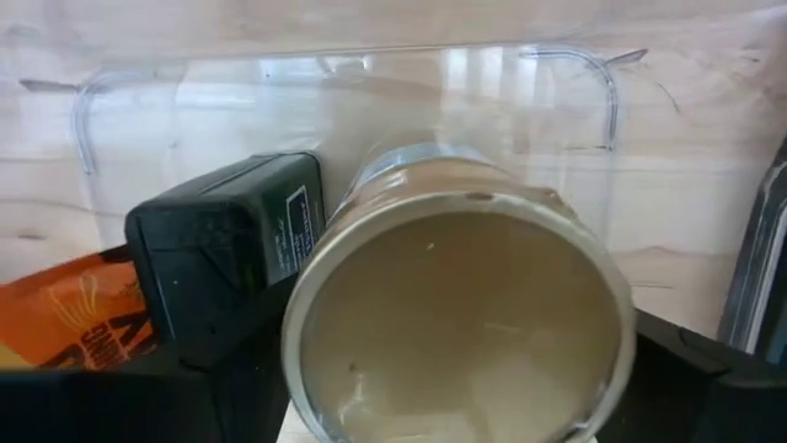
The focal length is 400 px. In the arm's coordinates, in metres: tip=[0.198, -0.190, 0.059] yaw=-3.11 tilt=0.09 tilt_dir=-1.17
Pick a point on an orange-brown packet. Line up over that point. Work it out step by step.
Orange-brown packet: pixel (75, 320)
Spot straight below the gripper: (423, 221)
Offset right in the picture ~ -0.104 m
Offset up in the picture ~ -0.013 m
Picture right, in the arm's axes = (cos(yaw), sin(yaw)) = (cos(-3.11), sin(-3.11)) = (-1.000, -0.032)
Picture up, in the arm's axes = (-sin(yaw), cos(yaw)) = (0.032, -1.000)
Move = offset right * picture right + offset up * picture up = -0.104 * (-1.000, -0.032) + (-0.013) * (0.032, -1.000) = (0.104, 0.016) m
New position = tip + move = (0.198, -0.190) + (0.104, 0.016) = (0.302, -0.174) m
Distance to move = sqrt(0.104**2 + 0.016**2) = 0.105 m
Lined up to begin with (within 0.02 m)? 0.105 >= 0.02, so no
